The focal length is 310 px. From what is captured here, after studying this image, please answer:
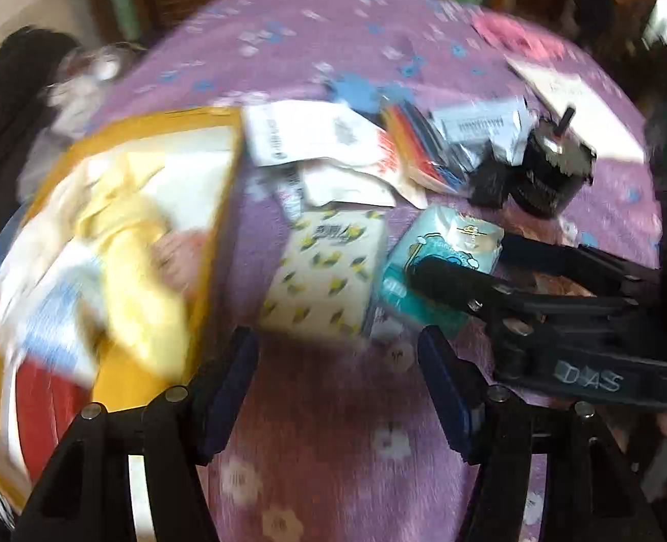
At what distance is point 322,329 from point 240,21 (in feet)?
1.567

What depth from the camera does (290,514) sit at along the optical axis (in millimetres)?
124

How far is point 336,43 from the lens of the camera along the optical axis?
1.025ft

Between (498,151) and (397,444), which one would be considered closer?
(397,444)

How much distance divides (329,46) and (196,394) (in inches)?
15.03

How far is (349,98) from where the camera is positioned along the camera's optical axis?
0.685 feet

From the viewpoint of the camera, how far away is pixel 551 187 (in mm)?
178

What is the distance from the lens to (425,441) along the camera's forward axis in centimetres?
14.1

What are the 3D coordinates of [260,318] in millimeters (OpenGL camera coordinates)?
(-41, -27, -170)

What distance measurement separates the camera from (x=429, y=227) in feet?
0.581

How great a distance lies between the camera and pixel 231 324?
16.9 centimetres

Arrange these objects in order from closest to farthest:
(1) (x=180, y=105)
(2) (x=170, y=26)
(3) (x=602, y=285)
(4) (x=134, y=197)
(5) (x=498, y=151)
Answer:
(3) (x=602, y=285) < (4) (x=134, y=197) < (5) (x=498, y=151) < (1) (x=180, y=105) < (2) (x=170, y=26)

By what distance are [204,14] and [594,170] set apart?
639 mm

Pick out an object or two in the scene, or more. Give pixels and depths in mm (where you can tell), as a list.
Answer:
- red packet (51, 400)
- yellow cloth (144, 262): 134 mm
- yellow tray (220, 201)

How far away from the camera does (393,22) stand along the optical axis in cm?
35.3

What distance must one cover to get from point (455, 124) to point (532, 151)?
0.217 feet

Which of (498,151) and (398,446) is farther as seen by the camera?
(498,151)

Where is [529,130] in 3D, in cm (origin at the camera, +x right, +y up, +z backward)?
(14.3, 10.0, -18.0)
